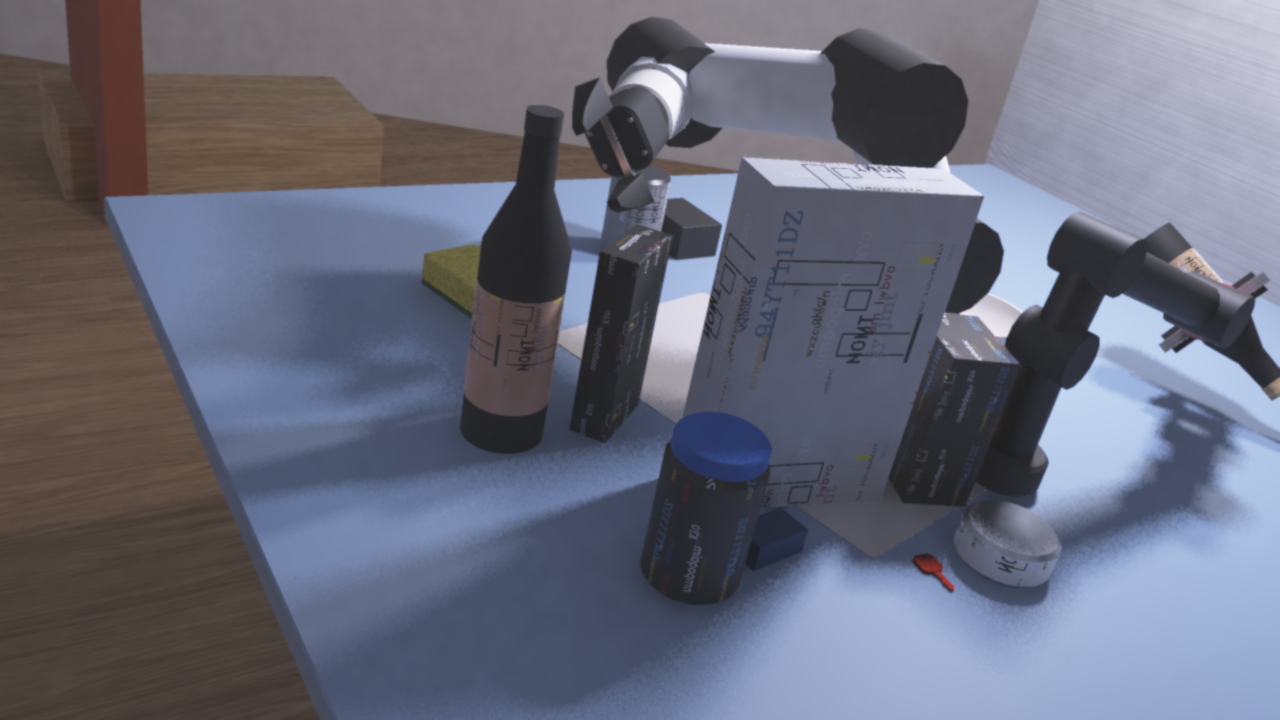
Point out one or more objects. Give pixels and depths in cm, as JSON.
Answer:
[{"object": "box", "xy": [953, 414], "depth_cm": 97.6}]

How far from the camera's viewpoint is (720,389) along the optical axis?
0.894m

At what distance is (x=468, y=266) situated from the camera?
1.215m

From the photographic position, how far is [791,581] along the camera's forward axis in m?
0.892

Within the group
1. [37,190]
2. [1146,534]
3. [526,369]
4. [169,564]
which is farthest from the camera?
[37,190]

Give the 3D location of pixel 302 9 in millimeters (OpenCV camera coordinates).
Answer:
(-1137, -1181, 3721)

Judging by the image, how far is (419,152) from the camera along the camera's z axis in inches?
142.87

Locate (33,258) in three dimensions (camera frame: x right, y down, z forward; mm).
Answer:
(-1405, -235, 2558)

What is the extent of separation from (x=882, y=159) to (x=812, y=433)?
272mm

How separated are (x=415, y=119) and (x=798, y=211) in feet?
10.849

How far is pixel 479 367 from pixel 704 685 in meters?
0.335

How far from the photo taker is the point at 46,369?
2.179m

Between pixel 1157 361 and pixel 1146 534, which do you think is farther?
pixel 1157 361

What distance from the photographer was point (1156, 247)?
1.294 metres

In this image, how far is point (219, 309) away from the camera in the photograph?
1.113m

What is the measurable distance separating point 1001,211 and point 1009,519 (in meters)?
1.016

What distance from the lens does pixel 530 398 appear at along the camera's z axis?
37.75 inches

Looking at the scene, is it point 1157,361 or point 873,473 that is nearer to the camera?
point 873,473
